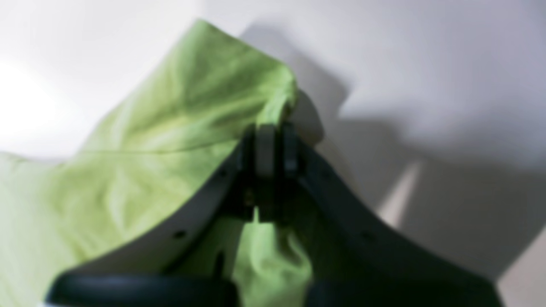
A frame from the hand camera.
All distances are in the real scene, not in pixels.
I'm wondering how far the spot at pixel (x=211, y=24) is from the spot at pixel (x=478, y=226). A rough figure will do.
18 centimeters.
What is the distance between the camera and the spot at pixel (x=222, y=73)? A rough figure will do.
13 centimeters.
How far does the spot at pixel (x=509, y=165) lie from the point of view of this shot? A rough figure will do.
10 centimeters.
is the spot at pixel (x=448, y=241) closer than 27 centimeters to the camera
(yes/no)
Yes.
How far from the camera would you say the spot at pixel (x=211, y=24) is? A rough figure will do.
14 centimeters.
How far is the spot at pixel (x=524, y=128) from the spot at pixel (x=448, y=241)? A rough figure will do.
6 centimeters.
